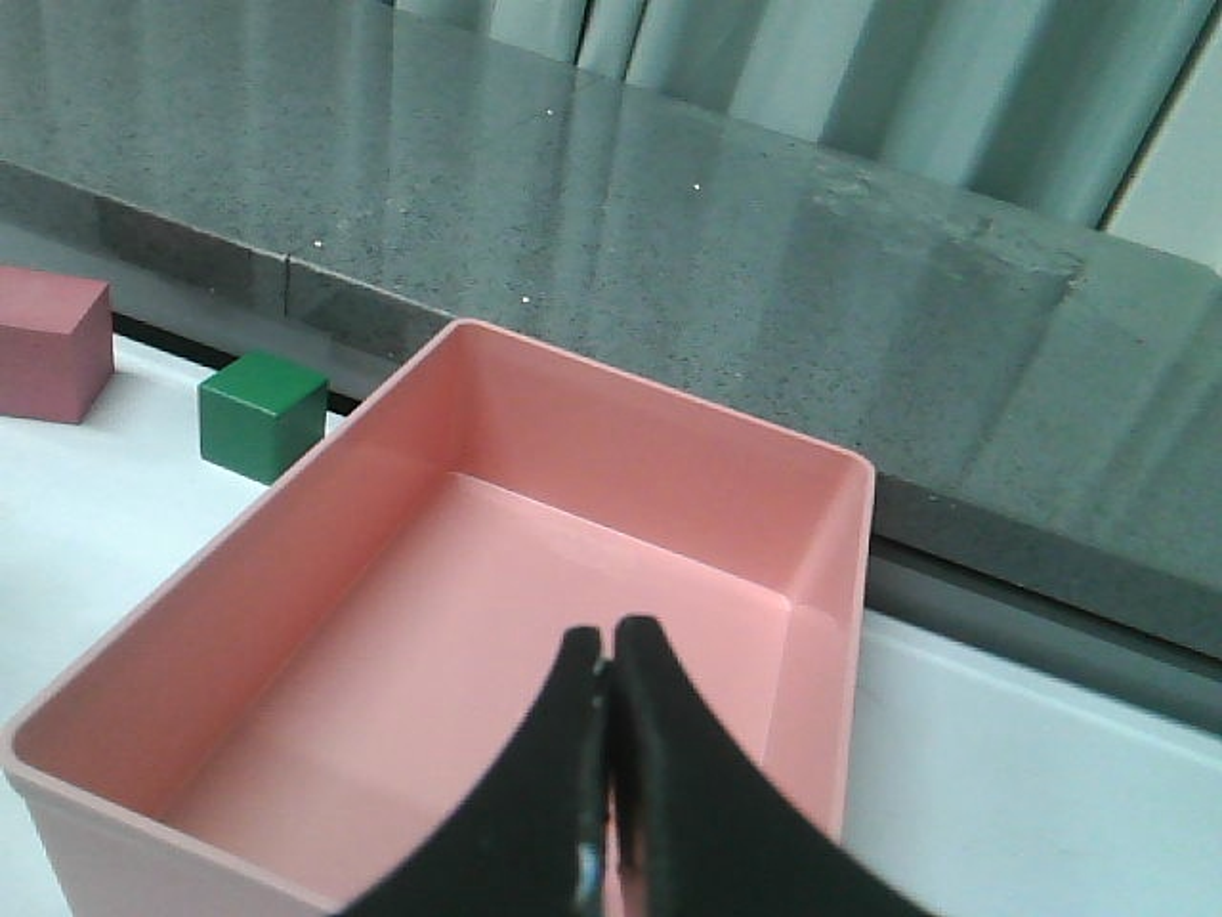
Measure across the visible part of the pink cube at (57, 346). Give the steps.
Physical span ≈ 8.1 cm
Edges: (57, 276), (57, 419)
Apparent span = 419 - 276 = 143 px
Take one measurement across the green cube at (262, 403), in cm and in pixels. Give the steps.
Physical span ≈ 6.6 cm
Edges: (236, 470), (280, 360)
Apparent span = sqrt((280 - 236)^2 + (470 - 360)^2) = 118 px
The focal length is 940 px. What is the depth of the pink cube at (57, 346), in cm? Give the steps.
Distance = focal length * physical span / apparent span = 940 * 8.1 / 143 = 53.2 cm
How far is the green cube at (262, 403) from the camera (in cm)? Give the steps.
Distance = focal length * physical span / apparent span = 940 * 6.6 / 118 = 52.6 cm
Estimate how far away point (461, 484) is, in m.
0.557
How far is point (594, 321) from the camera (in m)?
0.568
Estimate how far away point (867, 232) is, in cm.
84.3
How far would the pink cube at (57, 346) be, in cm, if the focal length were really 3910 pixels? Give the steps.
Distance = focal length * physical span / apparent span = 3910 * 8.1 / 143 = 221.5 cm
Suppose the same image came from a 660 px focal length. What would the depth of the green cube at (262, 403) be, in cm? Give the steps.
Distance = focal length * physical span / apparent span = 660 * 6.6 / 118 = 36.9 cm
